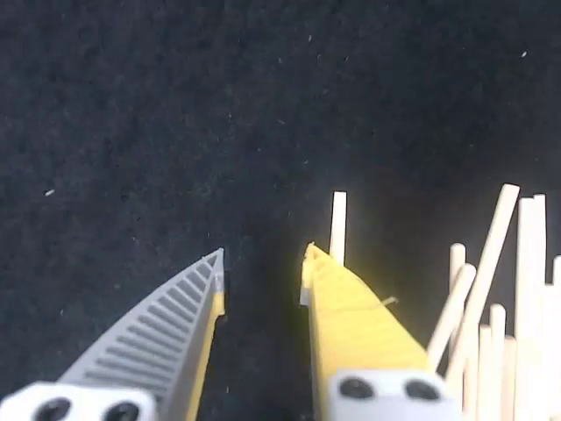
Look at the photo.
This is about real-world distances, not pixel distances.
Distance of the point at [19, 356] relative to the point at [424, 320]? Reply in plain English.
The straight-line distance between the point at [424, 320] and the point at [19, 356] is 155 millimetres.

How far is the point at [150, 70] located from the point at [262, 310]? Reply in plain English.
A straight line from the point at [150, 70] to the point at [262, 310] would be 96 millimetres long.

The point at [424, 320] — depth? Reply in plain English.
The point at [424, 320] lies at roughly 161 millimetres from the camera.

I want to know how far the point at [81, 408] is from the camera. Reply in plain English.
The camera depth at the point at [81, 408] is 68 millimetres.

Need depth of the point at [19, 356] from the camera. Reply in plain English.
The distance between the camera and the point at [19, 356] comes out to 145 millimetres.

Where along the depth axis is the point at [401, 243], counting from the camera? Reply in plain English.
The point at [401, 243] is at a depth of 156 millimetres.

Find the distance between the point at [150, 70] and the camera. Reply in plain English.
Looking through the camera, the point at [150, 70] is about 138 millimetres away.

